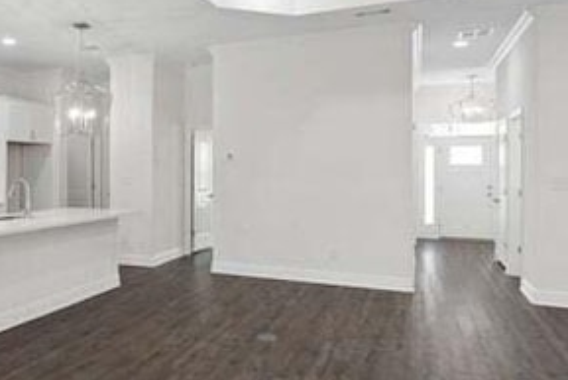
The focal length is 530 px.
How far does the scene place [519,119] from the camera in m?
7.43

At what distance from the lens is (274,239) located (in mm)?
7152

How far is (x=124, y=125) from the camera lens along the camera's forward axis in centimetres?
773

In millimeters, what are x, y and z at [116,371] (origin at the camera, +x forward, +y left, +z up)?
(3665, 1216, -1295)

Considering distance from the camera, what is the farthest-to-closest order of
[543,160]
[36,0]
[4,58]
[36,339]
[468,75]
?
[468,75] > [4,58] > [543,160] > [36,0] > [36,339]

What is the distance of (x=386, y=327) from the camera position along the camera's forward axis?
5167 millimetres

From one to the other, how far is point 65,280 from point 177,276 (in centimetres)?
186

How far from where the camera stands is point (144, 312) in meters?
5.20

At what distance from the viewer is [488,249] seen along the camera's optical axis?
10.5 meters

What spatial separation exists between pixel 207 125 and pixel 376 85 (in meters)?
3.04

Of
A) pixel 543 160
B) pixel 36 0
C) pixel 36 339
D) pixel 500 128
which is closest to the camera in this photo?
pixel 36 339

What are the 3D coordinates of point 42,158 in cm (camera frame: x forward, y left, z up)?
(838, 415, 53)

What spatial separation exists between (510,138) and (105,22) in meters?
5.73

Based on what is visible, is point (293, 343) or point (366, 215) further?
point (366, 215)

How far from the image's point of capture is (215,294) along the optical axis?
606 centimetres

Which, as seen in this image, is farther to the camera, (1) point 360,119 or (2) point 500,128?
(2) point 500,128

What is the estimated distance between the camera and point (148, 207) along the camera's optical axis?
7655 mm

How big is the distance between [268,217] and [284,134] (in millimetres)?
1117

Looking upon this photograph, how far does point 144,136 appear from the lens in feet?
25.1

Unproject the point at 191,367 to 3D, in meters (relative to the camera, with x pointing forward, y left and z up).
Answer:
(3.85, 0.71, -1.29)

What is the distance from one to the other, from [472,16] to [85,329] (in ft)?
17.9

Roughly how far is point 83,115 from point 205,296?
2.48m

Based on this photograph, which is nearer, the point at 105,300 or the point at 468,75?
the point at 105,300
